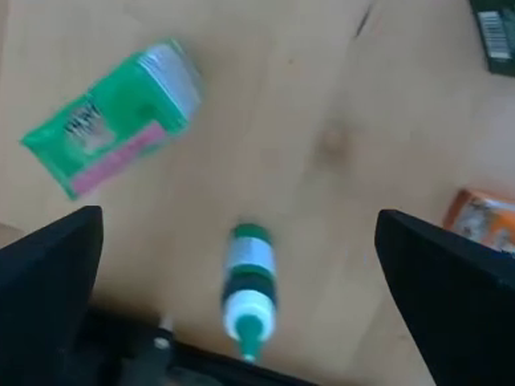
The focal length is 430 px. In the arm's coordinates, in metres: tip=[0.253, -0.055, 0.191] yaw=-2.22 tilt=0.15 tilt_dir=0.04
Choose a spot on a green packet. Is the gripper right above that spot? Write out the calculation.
Green packet: at (133, 112)
Going straight down, the gripper lands at: (240, 112)
Gap right in the picture ≈ -0.047 m
Gap up in the picture ≈ 0.017 m
Picture right, in the arm's axes = (cos(yaw), sin(yaw)) = (cos(-2.22), sin(-2.22)) = (-0.605, -0.797)
Picture up, in the arm's axes = (-sin(yaw), cos(yaw)) = (0.797, -0.605)
Move = gap right · picture right + gap up · picture up = -0.047 · (-0.605, -0.797) + 0.017 · (0.797, -0.605) = (0.042, 0.027) m
Target = tip + move = (0.253, -0.055) + (0.042, 0.027) = (0.295, -0.028) m
Length of the move = √(0.042² + 0.027²) = 0.050 m
Lined up (within 0.02 m)? 0.050 ≥ 0.02, so no
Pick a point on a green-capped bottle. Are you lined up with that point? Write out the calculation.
Green-capped bottle: at (251, 265)
Going straight down, the gripper lands at: (240, 112)
Gap right in the picture ≈ 0.009 m
Gap up in the picture ≈ -0.091 m
Picture right, in the arm's axes = (cos(yaw), sin(yaw)) = (cos(-2.22), sin(-2.22)) = (-0.605, -0.797)
Picture up, in the arm's axes = (-sin(yaw), cos(yaw)) = (0.797, -0.605)
Move = gap right · picture right + gap up · picture up = 0.009 · (-0.605, -0.797) + (-0.091) · (0.797, -0.605) = (-0.078, 0.048) m
Target = tip + move = (0.253, -0.055) + (-0.078, 0.048) = (0.175, -0.007) m
Length of the move = √((-0.078)² + 0.048²) = 0.092 m
Lined up (within 0.02 m)? 0.092 ≥ 0.02, so no
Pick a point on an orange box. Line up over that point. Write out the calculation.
Orange box: at (487, 218)
Going straight down, the gripper lands at: (240, 112)
Gap right in the picture ≈ 0.155 m
Gap up in the picture ≈ -0.058 m
Picture right, in the arm's axes = (cos(yaw), sin(yaw)) = (cos(-2.22), sin(-2.22)) = (-0.605, -0.797)
Picture up, in the arm's axes = (-sin(yaw), cos(yaw)) = (0.797, -0.605)
Move = gap right · picture right + gap up · picture up = 0.155 · (-0.605, -0.797) + (-0.058) · (0.797, -0.605) = (-0.140, -0.088) m
Target = tip + move = (0.253, -0.055) + (-0.140, -0.088) = (0.113, -0.143) m
Length of the move = √((-0.140)² + (-0.088)²) = 0.165 m
Lined up before the move (within 0.02 m)? 0.165 ≥ 0.02, so no
